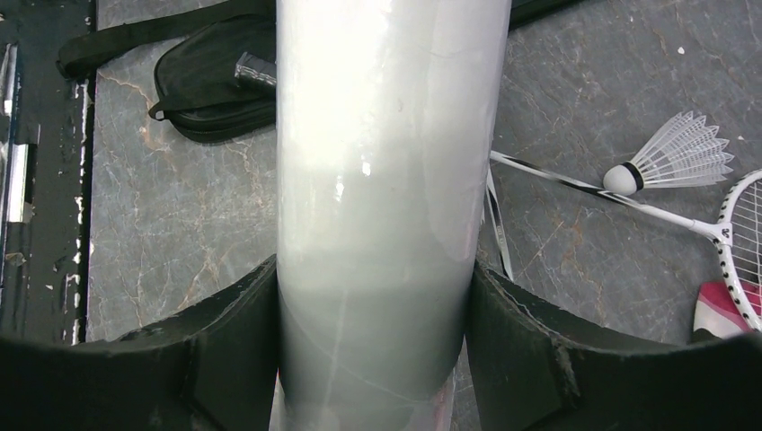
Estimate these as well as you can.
Q1. Pushing it toward the image centre, which direction does the white shuttlecock go: right or left?
A1. left

Q2. For which would a laser rangefinder at the camera measure a longer light flight time: the long white tube or the white shuttlecock?
A2. the white shuttlecock

Q3. To push the white shuttlecock off the farther of the photo's left and right edges, which side of it do I poke, right or left?
A3. right

Q4. Would the lens need a longer focus distance for the white shuttlecock than for the long white tube?
A4. yes

